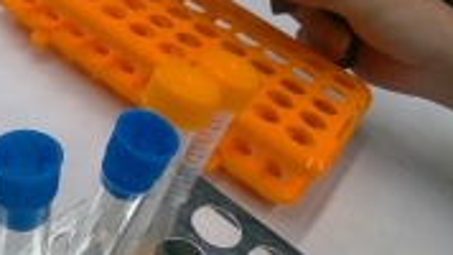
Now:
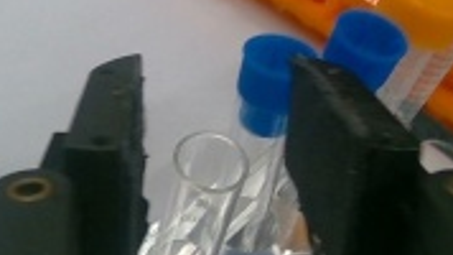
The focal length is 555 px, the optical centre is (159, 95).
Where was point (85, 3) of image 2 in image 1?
out of view
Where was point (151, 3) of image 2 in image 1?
out of view
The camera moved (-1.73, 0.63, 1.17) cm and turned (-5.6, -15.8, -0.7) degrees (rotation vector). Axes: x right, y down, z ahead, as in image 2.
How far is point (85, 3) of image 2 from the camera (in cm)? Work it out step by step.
Match in image 1: out of view, so can't triangulate
Estimated depth ~ 32.5 cm
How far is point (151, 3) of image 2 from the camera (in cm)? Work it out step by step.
Match in image 1: out of view, so can't triangulate
Estimated depth ~ 33.5 cm
